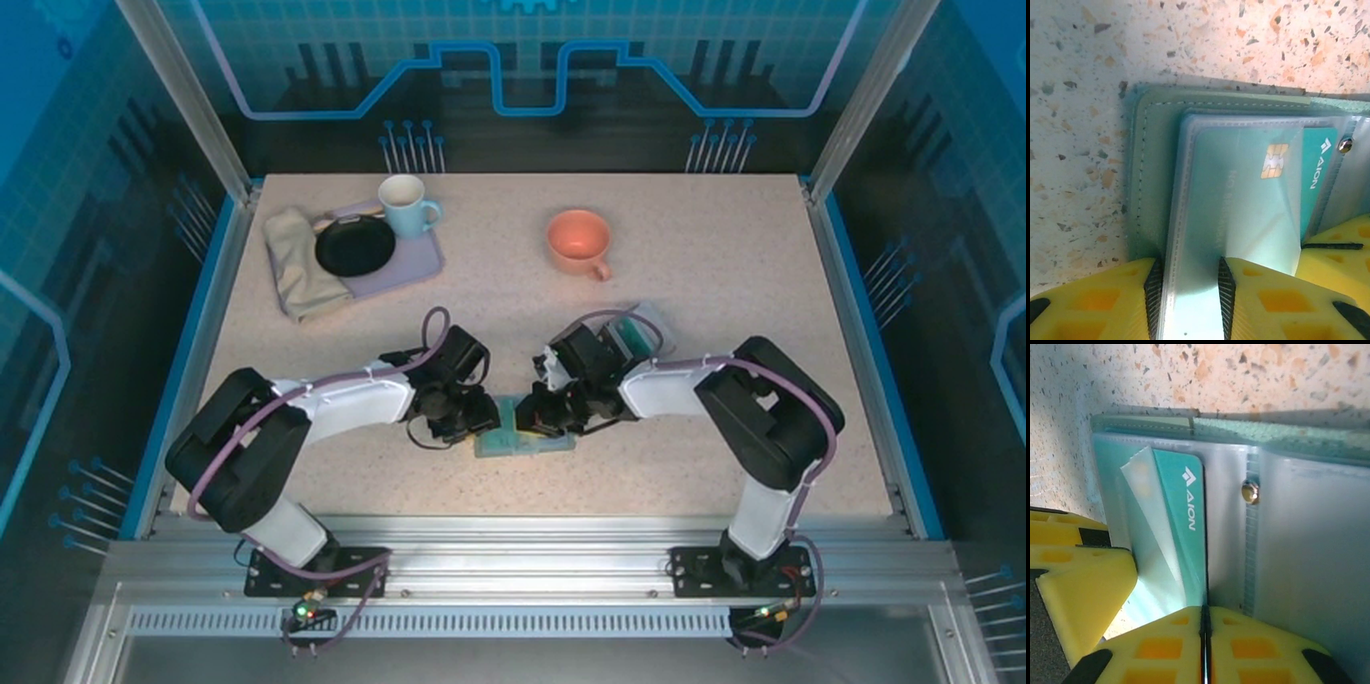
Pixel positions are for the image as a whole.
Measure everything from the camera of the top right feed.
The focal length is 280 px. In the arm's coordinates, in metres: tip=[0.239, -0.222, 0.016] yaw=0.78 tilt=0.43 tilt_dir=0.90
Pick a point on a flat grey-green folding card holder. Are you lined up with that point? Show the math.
Flat grey-green folding card holder: pixel (1145, 177)
Where the gripper would land: (1190, 270)
Error right in the picture ≈ -0.012 m
Error up in the picture ≈ 0.035 m
Picture right, in the arm's axes = (cos(yaw), sin(yaw)) = (cos(0.78), sin(0.78)) = (0.711, 0.703)
Picture up, in the arm's axes = (-sin(yaw), cos(yaw)) = (-0.703, 0.711)
Move = error right × picture right + error up × picture up = -0.012 × (0.711, 0.703) + 0.035 × (-0.703, 0.711) = (-0.033, 0.016) m
Goal = tip + move = (0.239, -0.222) + (-0.033, 0.016) = (0.206, -0.206) m
Distance to move = √((-0.033)² + 0.016²) = 0.037 m
Lined up (within 0.02 m)? 0.037 ≥ 0.02, so no
